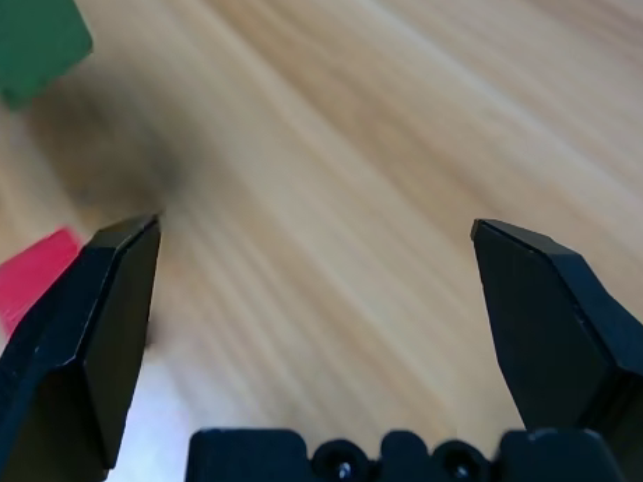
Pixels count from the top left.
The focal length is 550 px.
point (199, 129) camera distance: 12 in
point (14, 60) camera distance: 7 in
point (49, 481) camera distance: 3 in
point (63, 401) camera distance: 3 in
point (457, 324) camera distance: 9 in
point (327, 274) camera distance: 10 in
